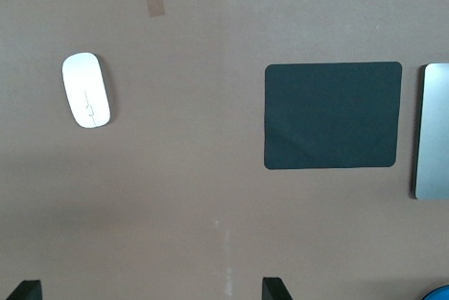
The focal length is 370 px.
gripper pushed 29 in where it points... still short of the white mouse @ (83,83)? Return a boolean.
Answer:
false
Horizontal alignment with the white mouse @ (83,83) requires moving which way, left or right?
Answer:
left
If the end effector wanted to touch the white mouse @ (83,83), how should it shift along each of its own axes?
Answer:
5.2 in to the left, 4.7 in up, 16.1 in forward
